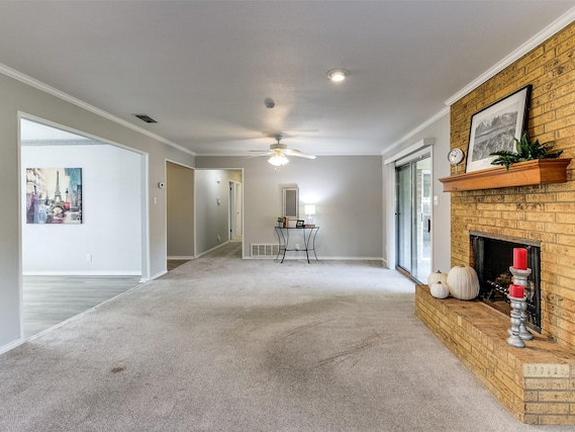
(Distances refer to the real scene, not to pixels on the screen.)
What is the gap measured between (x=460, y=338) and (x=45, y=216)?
660 centimetres

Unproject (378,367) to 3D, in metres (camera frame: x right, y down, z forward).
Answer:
(0.69, 1.15, 2.41)

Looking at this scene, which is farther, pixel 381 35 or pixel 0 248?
pixel 0 248

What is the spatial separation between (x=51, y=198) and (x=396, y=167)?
6410mm

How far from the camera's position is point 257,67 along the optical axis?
2672 millimetres

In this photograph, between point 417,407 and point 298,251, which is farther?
point 298,251

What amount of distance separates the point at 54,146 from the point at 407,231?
6.52 metres

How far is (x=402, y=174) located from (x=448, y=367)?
4.12m

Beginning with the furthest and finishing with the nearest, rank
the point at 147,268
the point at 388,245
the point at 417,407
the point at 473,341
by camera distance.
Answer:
the point at 388,245 > the point at 147,268 > the point at 473,341 > the point at 417,407

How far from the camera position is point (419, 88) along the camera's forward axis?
3.21 metres

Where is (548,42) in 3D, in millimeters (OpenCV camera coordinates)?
(1775, -1177, 2166)

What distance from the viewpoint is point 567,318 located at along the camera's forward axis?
199 centimetres

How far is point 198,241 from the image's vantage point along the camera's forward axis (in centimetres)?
766

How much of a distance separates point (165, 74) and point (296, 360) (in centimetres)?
269

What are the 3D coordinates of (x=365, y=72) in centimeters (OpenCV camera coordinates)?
(68, -126, 279)

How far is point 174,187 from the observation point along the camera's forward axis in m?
7.34

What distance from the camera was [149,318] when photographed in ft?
11.5

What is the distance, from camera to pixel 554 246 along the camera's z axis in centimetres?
210

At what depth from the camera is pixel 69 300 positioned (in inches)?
165

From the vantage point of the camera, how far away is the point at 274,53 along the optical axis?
242 centimetres

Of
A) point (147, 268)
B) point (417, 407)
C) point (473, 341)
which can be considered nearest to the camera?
point (417, 407)

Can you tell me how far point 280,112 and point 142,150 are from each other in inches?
97.4
